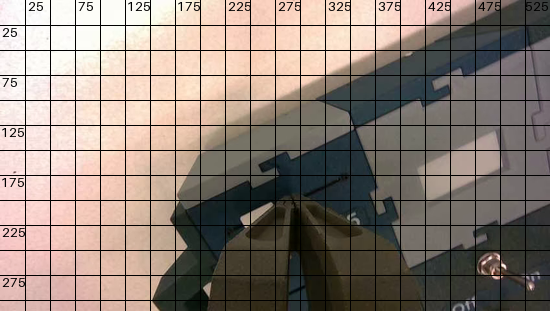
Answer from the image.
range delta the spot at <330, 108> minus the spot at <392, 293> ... 9.4 centimetres.
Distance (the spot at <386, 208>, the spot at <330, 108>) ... 6.6 centimetres.
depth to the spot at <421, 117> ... 14.7 centimetres.
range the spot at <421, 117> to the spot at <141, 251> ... 24.3 centimetres.
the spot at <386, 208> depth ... 16.0 centimetres.
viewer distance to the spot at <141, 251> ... 24.7 centimetres.
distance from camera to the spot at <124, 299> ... 26.0 centimetres.
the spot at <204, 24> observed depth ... 20.1 centimetres.
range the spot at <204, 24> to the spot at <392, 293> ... 20.2 centimetres.
